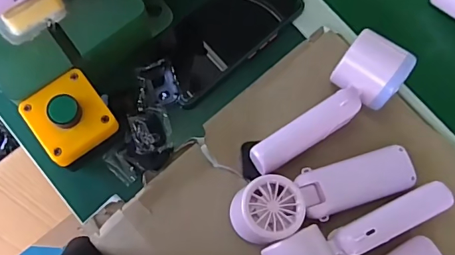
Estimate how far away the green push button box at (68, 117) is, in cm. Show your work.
Endpoints: (47, 84), (93, 150)
Real size ≈ 7.7 cm
Size in the image = √((93 - 47)² + (150 - 84)²) = 80 px
Focal length ≈ 430 px
Distance = focal length · real size / size in the image = 430 · 7.7 / 80 = 41.4 cm
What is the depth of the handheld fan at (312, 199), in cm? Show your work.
Endpoints: (231, 222), (410, 158)
Real size ≈ 16.8 cm
Size in the image = √((410 - 231)² + (222 - 158)²) = 190 px
Distance = focal length · real size / size in the image = 430 · 16.8 / 190 = 38.0 cm
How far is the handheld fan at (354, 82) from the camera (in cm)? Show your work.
Endpoints: (392, 42), (264, 174)
Real size ≈ 17.1 cm
Size in the image = √((392 - 264)² + (174 - 42)²) = 184 px
Distance = focal length · real size / size in the image = 430 · 17.1 / 184 = 40.0 cm
